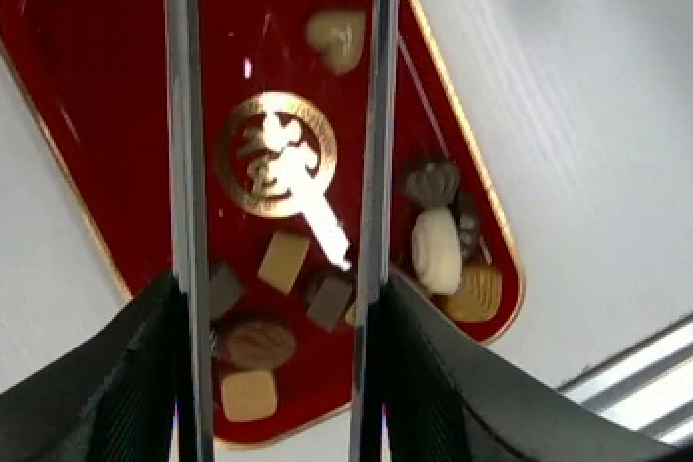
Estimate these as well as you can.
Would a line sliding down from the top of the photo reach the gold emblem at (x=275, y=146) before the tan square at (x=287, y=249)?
yes
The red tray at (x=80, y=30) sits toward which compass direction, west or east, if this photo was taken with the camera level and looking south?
east
